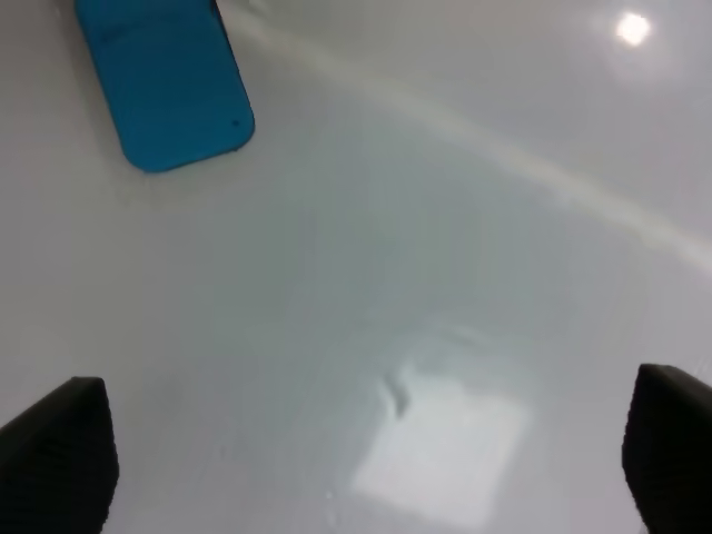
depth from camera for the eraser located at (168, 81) About 27.4 cm.
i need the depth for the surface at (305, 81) About 30.3 cm from the camera.
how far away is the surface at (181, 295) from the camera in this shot Looks like 30.2 cm.
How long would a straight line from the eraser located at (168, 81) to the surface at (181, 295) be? I'd say 9.2 cm.
